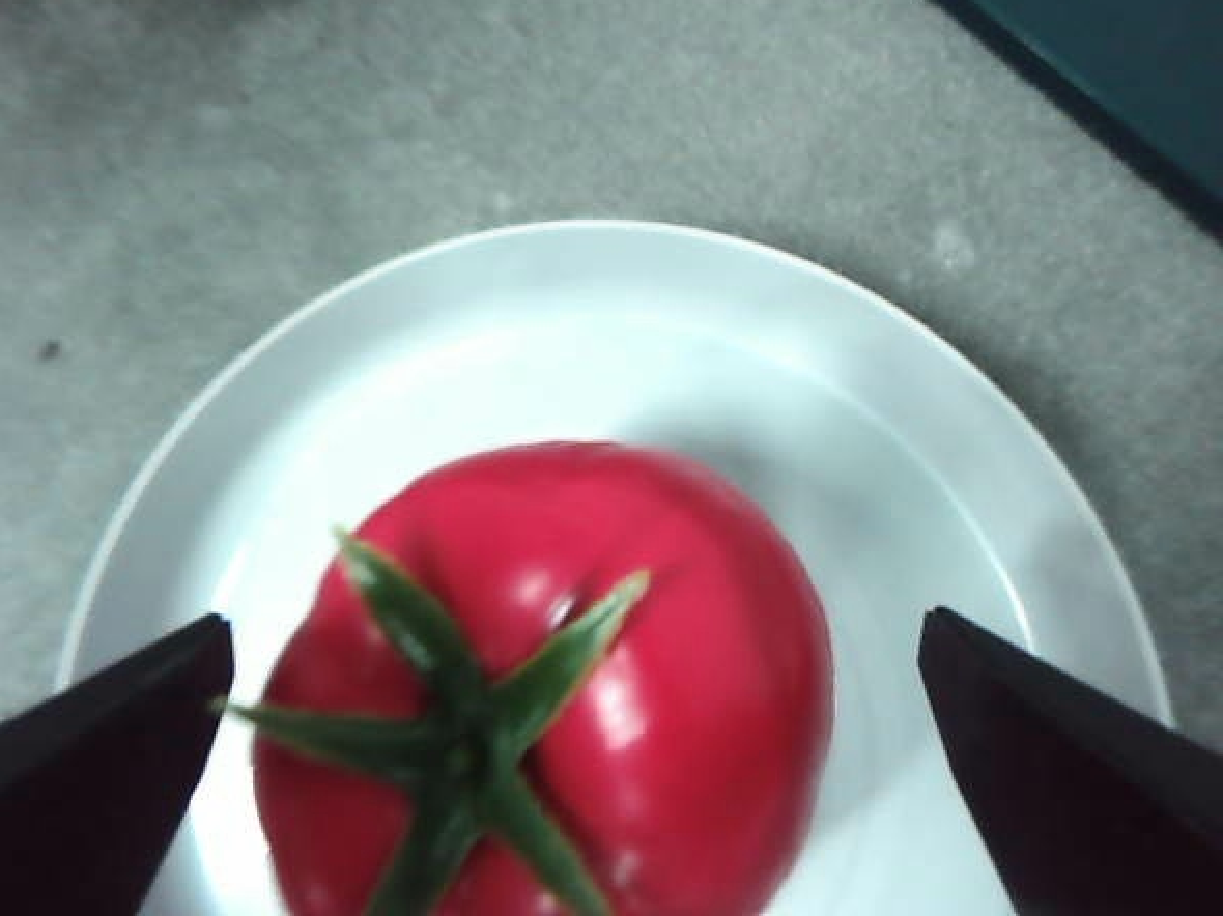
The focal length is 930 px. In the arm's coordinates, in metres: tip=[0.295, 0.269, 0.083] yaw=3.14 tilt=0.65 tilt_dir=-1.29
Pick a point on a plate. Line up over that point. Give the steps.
Plate: at (714, 347)
Where the gripper would land: (583, 640)
Gap right in the image ≈ 0.017 m
Gap up in the image ≈ 0.054 m
Image right, in the arm's axes = (cos(yaw), sin(yaw)) = (cos(3.14), sin(3.14)) = (-1.000, 0.002)
Image up, in the arm's axes = (-sin(yaw), cos(yaw)) = (-0.002, -1.000)
Move = gap right * image right + gap up * image up = 0.017 * (-1.000, 0.002) + 0.054 * (-0.002, -1.000) = (-0.017, -0.054) m
New position = tip + move = (0.295, 0.269) + (-0.017, -0.054) = (0.278, 0.215) m
Length of the move = sqrt((-0.017)^2 + (-0.054)^2) = 0.057 m
Lined up before moving (within 0.02 m)? 0.057 >= 0.02, so no
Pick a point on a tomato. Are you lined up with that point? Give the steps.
Tomato: at (672, 761)
Where the gripper would land: (583, 640)
Gap right in the image ≈ 0.013 m
Gap up in the image ≈ -0.013 m
Image right, in the arm's axes = (cos(yaw), sin(yaw)) = (cos(3.14), sin(3.14)) = (-1.000, 0.002)
Image up, in the arm's axes = (-sin(yaw), cos(yaw)) = (-0.002, -1.000)
Move = gap right * image right + gap up * image up = 0.013 * (-1.000, 0.002) + (-0.013) * (-0.002, -1.000) = (-0.013, 0.013) m
New position = tip + move = (0.295, 0.269) + (-0.013, 0.013) = (0.282, 0.282) m
Length of the move = sqrt((-0.013)^2 + 0.013^2) = 0.018 m
Lined up (within 0.02 m)? 0.018 < 0.02, so yes
